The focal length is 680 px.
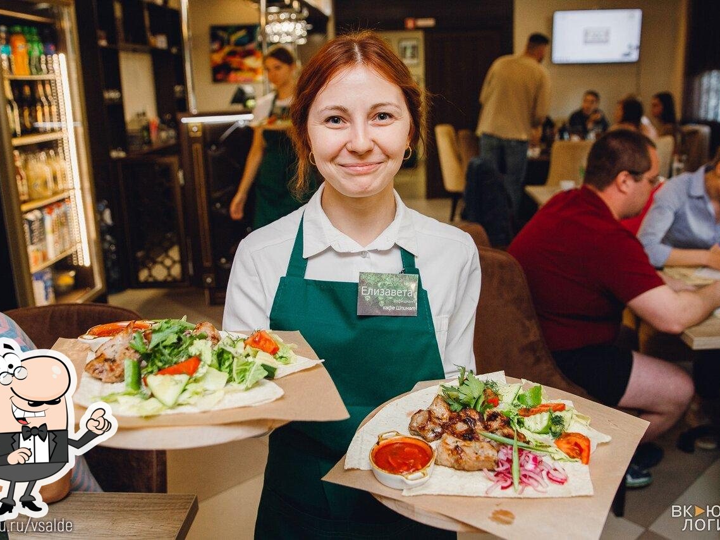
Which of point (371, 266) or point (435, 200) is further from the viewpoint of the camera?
point (435, 200)

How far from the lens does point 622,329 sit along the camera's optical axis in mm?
4095

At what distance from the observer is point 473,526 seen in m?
0.90

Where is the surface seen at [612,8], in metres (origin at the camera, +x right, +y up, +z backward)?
(3.59, 3.72, -9.76)

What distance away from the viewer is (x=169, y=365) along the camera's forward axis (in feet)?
3.32

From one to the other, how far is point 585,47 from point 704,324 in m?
8.50

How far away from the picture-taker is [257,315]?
1.35 metres

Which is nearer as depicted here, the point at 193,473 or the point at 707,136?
the point at 193,473

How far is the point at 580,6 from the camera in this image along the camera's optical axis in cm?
975

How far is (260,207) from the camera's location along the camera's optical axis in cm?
434

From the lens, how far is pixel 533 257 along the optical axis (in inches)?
98.2

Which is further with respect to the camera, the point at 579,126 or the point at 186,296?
the point at 579,126

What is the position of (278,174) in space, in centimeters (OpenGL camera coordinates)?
(-51, 59, -423)

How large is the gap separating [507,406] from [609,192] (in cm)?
159

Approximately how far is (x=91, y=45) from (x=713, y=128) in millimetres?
7028

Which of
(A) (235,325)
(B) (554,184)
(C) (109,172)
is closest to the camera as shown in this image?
(A) (235,325)

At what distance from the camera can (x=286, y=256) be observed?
1362 millimetres

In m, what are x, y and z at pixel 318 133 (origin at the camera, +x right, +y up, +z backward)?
(-0.07, 0.25, -1.23)

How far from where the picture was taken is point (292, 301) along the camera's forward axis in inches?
51.9

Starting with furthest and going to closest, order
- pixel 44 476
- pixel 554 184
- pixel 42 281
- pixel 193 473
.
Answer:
pixel 554 184 → pixel 42 281 → pixel 193 473 → pixel 44 476

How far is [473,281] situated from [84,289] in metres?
3.68

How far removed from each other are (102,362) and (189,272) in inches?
182

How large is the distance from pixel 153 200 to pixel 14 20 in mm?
1778
